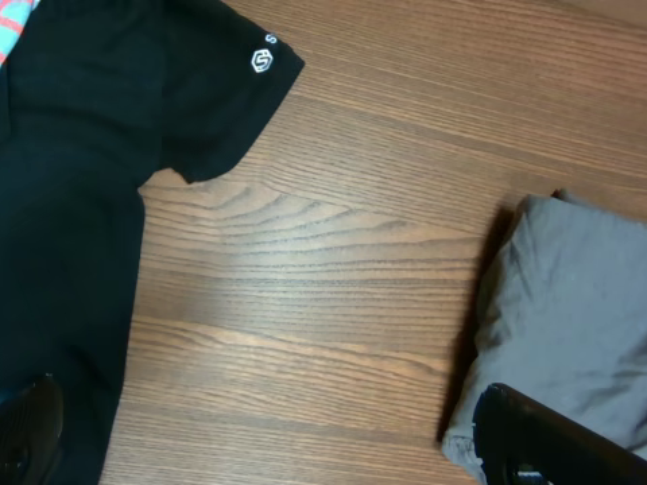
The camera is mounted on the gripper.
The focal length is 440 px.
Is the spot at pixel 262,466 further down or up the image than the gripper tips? The spot at pixel 262,466 is further down in the image.
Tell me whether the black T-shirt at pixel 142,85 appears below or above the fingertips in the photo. In the photo, the black T-shirt at pixel 142,85 is above the fingertips.
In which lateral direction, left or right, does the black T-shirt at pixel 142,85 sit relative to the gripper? Left, that's it.
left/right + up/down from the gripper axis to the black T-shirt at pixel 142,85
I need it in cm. It's 10.1 cm to the left and 3.3 cm up in the gripper's frame.
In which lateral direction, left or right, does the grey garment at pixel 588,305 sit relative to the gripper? Right, that's it.
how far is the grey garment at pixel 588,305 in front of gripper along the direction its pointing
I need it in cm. Estimated 27.3 cm.
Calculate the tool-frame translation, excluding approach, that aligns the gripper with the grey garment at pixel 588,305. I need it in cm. The in-plane displacement from the gripper axis to the grey garment at pixel 588,305 amounts to 30.0 cm to the right and 16.1 cm down.
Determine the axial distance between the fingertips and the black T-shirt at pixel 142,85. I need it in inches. 11.4 in along the approach axis.
